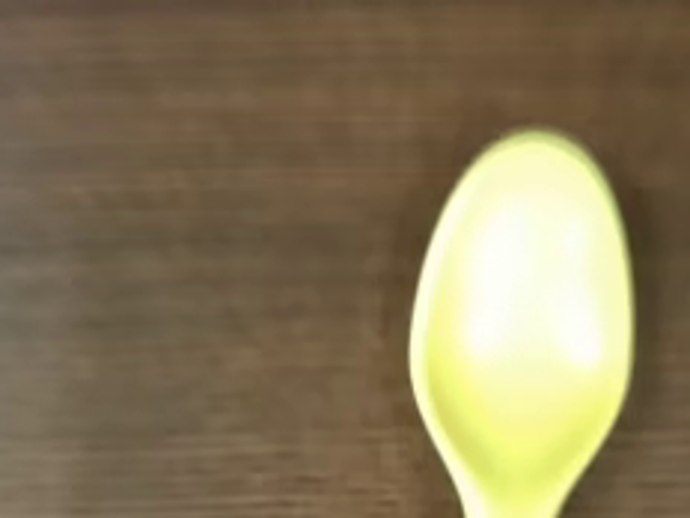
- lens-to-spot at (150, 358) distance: 6.2 inches.
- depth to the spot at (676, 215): 5.9 inches.
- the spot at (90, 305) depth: 6.3 inches.
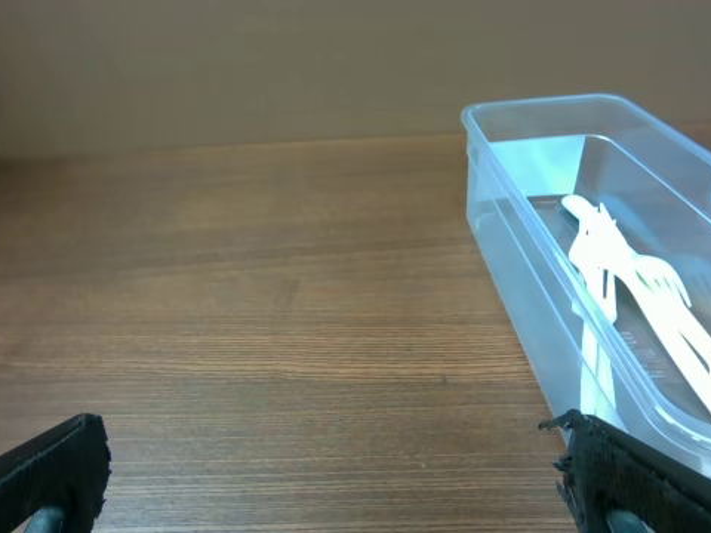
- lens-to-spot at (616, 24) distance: 20.3 inches.
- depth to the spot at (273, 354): 12.8 inches.
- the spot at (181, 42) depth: 21.0 inches.
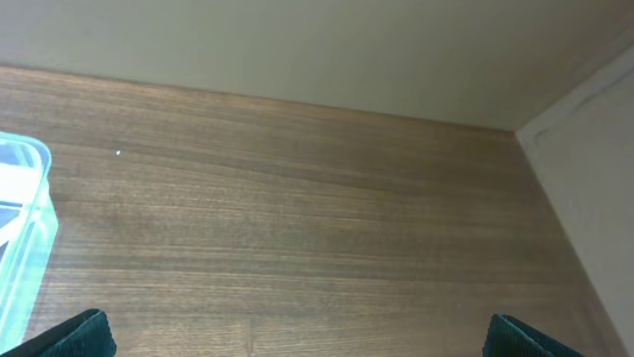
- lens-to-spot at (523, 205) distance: 23.3 inches.
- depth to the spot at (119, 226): 14.1 inches.
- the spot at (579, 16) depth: 19.1 inches.
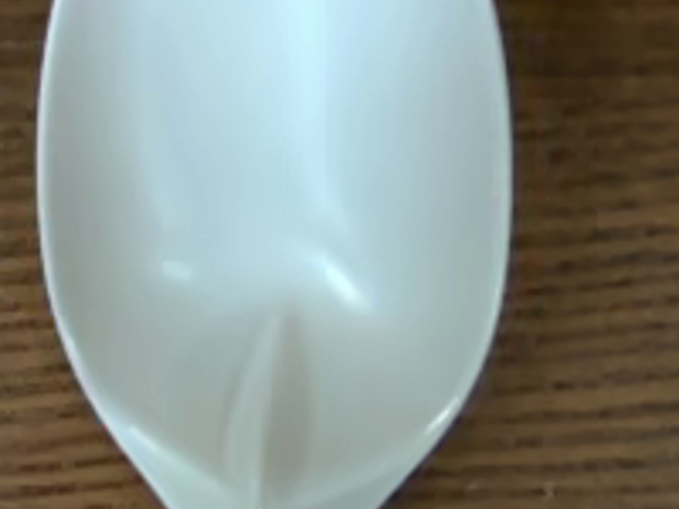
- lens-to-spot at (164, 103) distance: 3.5 inches.
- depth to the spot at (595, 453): 3.9 inches.
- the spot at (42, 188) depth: 3.5 inches.
